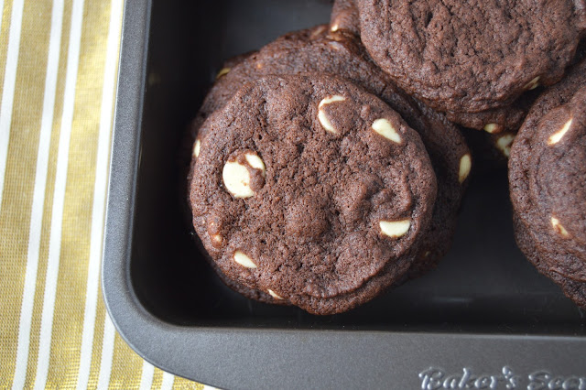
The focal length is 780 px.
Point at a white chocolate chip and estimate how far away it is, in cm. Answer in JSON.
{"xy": [242, 175], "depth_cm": 22.2}
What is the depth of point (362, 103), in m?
0.220
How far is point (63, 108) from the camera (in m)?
0.268
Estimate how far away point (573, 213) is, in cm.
21.1
